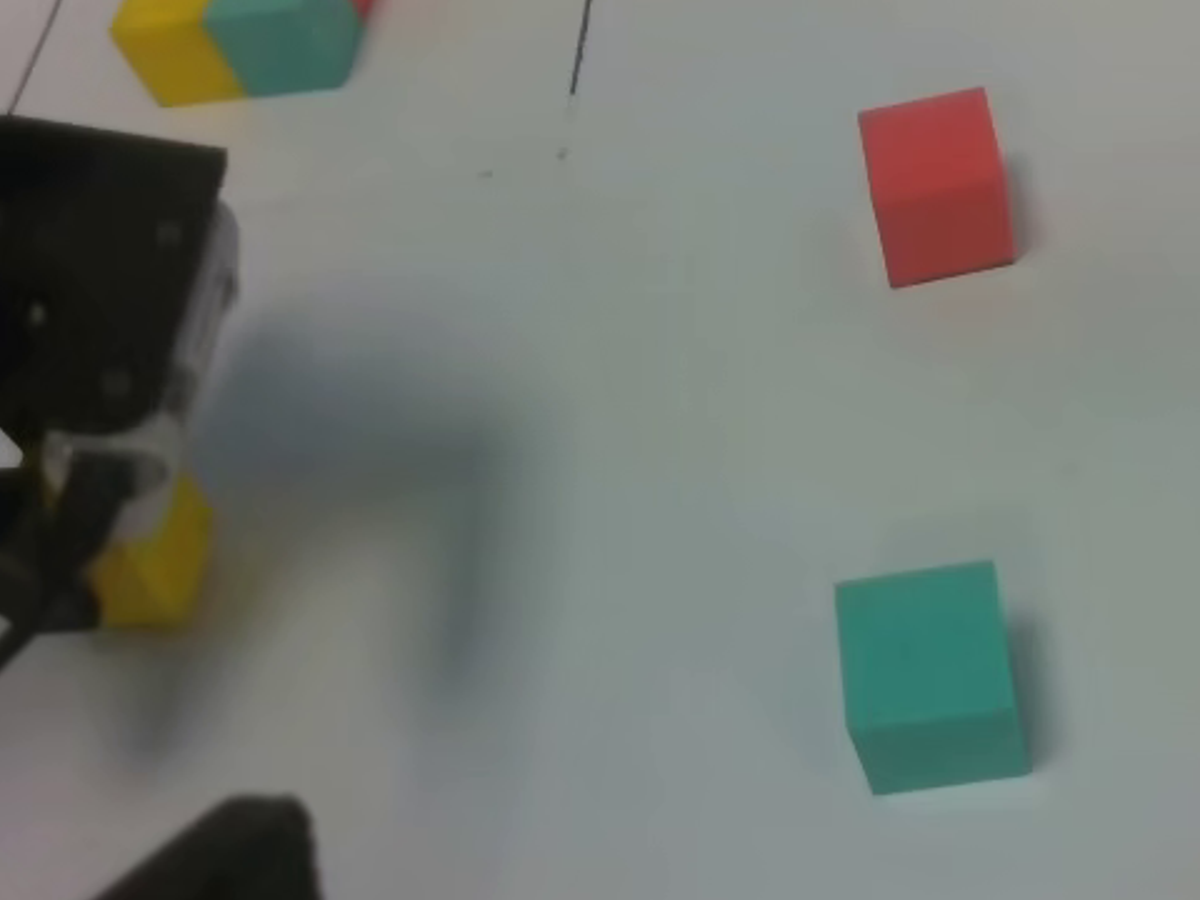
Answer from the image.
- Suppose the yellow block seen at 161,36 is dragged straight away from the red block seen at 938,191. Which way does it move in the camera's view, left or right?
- left
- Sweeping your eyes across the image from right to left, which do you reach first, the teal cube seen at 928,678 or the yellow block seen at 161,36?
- the teal cube
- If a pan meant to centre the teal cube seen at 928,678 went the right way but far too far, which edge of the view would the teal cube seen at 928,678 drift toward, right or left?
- left
